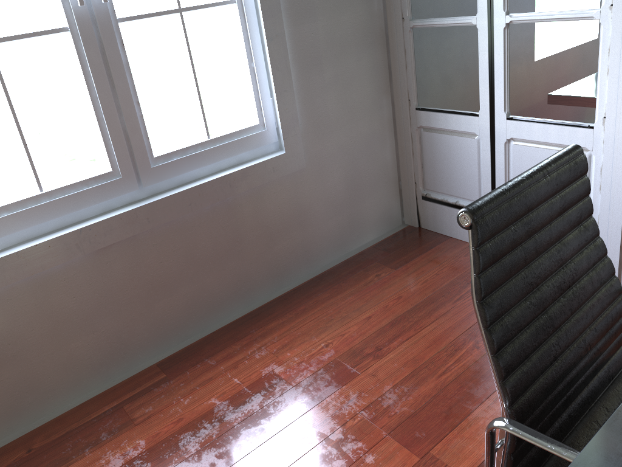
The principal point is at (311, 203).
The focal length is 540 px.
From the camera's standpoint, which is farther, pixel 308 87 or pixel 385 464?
pixel 308 87

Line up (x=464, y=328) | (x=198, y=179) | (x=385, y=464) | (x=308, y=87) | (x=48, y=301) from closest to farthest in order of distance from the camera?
(x=385, y=464) < (x=48, y=301) < (x=464, y=328) < (x=198, y=179) < (x=308, y=87)

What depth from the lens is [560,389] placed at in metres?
1.10

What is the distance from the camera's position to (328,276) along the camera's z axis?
2.84m

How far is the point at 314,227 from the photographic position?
2868mm

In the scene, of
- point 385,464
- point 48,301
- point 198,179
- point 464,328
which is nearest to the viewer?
point 385,464

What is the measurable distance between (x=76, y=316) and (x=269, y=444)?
94 cm

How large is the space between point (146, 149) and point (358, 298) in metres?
1.20

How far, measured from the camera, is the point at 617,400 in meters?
1.25

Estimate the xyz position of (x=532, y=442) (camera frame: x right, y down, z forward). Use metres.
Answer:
(0.38, 0.41, 0.91)

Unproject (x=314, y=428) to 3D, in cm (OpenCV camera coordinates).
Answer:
(1, 79, 189)

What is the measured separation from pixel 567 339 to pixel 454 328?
1.20 meters

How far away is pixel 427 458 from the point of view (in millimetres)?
1704

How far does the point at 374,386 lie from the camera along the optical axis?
2.04m

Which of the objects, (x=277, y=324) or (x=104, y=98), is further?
(x=277, y=324)

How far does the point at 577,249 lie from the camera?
1.18 m

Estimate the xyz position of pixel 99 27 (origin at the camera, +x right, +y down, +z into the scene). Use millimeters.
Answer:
(-807, -671, 2050)

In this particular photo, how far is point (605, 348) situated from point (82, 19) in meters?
1.99

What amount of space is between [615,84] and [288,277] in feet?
5.64

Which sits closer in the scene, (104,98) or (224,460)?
(224,460)

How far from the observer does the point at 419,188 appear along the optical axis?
3104mm

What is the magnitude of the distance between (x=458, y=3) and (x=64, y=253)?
2035 mm

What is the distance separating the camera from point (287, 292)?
2747 millimetres
